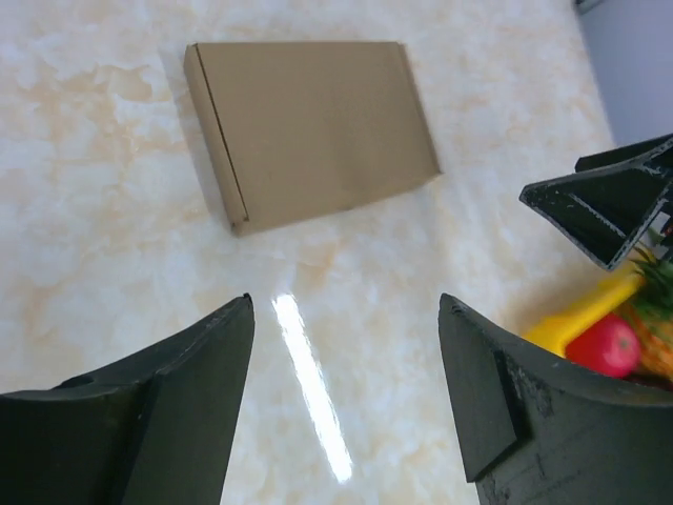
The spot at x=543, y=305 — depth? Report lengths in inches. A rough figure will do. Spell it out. nineteen inches
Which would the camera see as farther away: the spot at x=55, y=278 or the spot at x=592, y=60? the spot at x=592, y=60
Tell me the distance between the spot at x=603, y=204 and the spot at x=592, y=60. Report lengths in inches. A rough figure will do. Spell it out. twenty inches
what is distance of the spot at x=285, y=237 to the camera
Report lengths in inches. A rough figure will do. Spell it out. thirteen inches
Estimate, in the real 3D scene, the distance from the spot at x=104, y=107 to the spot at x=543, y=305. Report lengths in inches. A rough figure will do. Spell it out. nineteen inches
